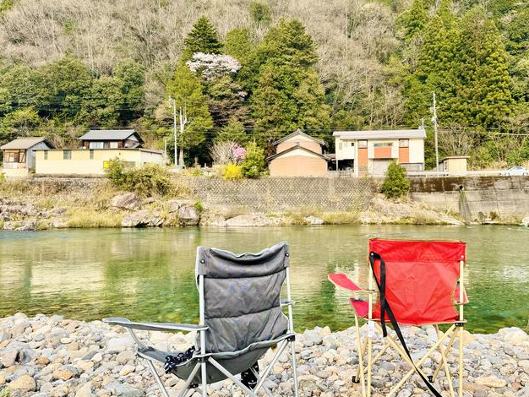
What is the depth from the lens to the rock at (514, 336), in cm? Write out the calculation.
Edge pixels: (498, 336), (527, 334)
True size across the view ≈ 25.2 cm
Size in pixels = √((527 - 498)² + (336 - 334)²) = 29 px
Focal length ≈ 430 px
Distance from the camera = focal length · true size / size in pixels = 430 · 25.2 / 29 = 373.7 cm
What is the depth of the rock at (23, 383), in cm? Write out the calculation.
Edge pixels: (8, 386), (36, 384)
True size across the view ≈ 17.4 cm
Size in pixels = √((36 - 8)² + (386 - 384)²) = 28 px
Distance from the camera = focal length · true size / size in pixels = 430 · 17.4 / 28 = 267.2 cm
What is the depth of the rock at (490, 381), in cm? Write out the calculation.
Edge pixels: (475, 379), (506, 383)
True size across the view ≈ 19.5 cm
Size in pixels = √((506 - 475)² + (383 - 379)²) = 31 px
Distance from the camera = focal length · true size / size in pixels = 430 · 19.5 / 31 = 270.5 cm
